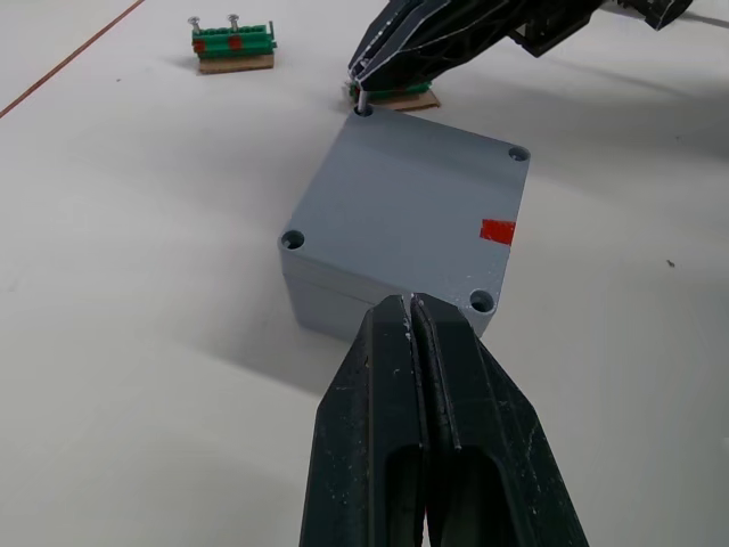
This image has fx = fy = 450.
The distance from the camera to the small screw near (363, 105) is 0.17 m.
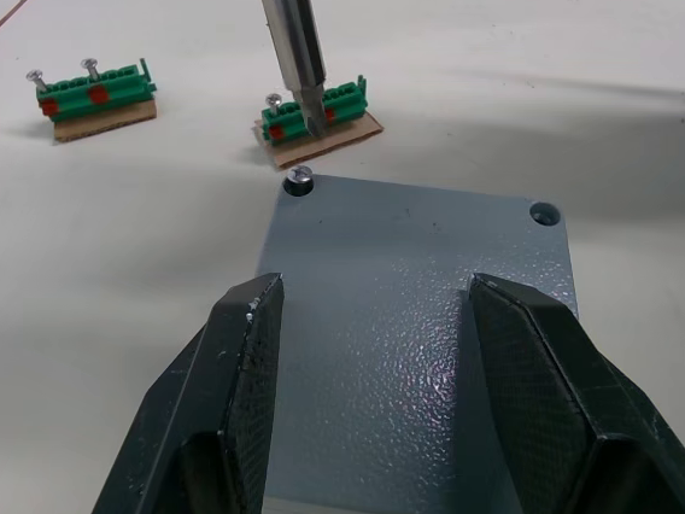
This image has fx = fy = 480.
The distance from the camera to the spot at pixel (593, 513) is 0.06 m.
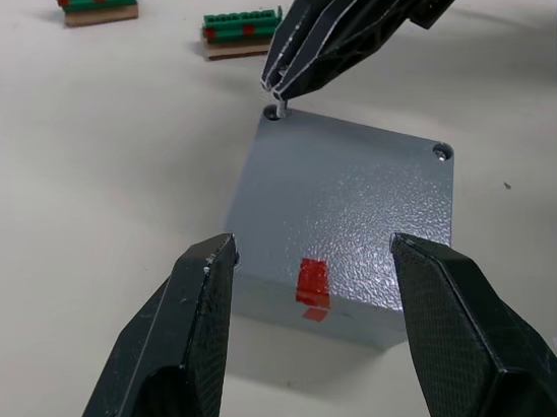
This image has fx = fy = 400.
The distance from the camera to the lid near (352, 204) is 0.14 m.
